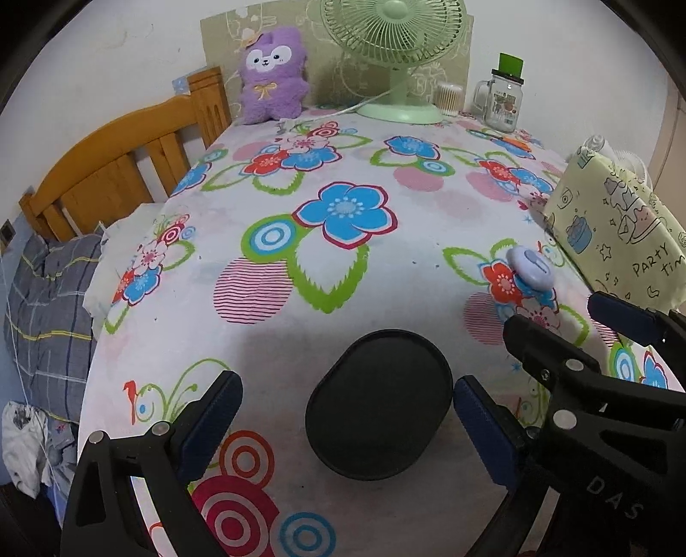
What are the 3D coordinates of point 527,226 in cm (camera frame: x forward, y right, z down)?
(20.5, 17.6, -7.0)

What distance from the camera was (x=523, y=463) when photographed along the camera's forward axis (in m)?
0.05

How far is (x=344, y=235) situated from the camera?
0.638 ft

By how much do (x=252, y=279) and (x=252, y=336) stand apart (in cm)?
4.4

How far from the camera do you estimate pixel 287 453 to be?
10.9cm

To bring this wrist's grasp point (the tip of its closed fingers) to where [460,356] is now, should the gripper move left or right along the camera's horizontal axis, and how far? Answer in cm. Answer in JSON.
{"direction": "right", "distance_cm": 6.5}

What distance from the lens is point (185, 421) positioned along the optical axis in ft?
0.23

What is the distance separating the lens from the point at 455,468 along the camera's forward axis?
0.10 meters

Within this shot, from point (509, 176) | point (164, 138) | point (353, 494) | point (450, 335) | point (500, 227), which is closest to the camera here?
point (353, 494)

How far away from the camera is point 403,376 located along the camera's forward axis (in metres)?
0.12

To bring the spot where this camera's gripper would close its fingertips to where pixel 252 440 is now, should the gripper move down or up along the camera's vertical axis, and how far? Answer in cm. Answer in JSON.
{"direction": "down", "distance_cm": 3.6}

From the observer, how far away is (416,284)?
0.17 m

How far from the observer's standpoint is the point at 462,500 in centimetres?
9.0

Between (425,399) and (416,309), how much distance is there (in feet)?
0.20

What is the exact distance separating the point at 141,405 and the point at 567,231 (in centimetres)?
36.3

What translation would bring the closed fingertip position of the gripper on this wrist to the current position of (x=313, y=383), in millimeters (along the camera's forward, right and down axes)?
(0, -16, 9)

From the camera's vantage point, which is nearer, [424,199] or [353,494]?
[353,494]

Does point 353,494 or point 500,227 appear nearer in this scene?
point 353,494

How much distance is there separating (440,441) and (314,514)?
0.07 metres

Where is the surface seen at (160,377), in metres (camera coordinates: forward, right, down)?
(0.130, -0.115, 0.049)

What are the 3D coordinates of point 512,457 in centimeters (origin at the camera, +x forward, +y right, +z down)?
(5.4, 4.8, 4.6)

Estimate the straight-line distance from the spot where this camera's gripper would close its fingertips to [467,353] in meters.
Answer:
0.07

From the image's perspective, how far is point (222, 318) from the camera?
0.15 metres

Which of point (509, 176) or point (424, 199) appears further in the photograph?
point (509, 176)

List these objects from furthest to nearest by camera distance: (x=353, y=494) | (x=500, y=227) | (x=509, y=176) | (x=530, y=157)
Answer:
(x=530, y=157) > (x=509, y=176) > (x=500, y=227) > (x=353, y=494)

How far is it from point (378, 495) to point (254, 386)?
0.08m

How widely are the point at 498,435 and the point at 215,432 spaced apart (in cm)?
9.7
